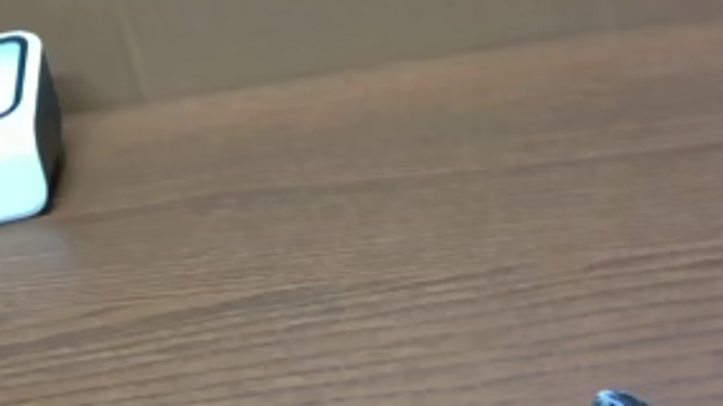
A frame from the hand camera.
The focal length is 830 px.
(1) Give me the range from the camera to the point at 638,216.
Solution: The distance from the camera to the point at 638,216 is 44.1 centimetres.
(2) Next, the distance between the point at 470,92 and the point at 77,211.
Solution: The estimated distance from the point at 77,211 to the point at 470,92 is 27.3 centimetres.
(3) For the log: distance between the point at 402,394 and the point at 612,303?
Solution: As the crow flies, the point at 402,394 to the point at 612,303 is 10.3 centimetres.
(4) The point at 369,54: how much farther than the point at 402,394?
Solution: In this image, the point at 369,54 is behind the point at 402,394 by roughly 28.2 centimetres.
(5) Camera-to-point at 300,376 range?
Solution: The point at 300,376 has a depth from the camera of 36.7 centimetres.
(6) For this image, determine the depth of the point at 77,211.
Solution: The camera is separated from the point at 77,211 by 50.9 centimetres.
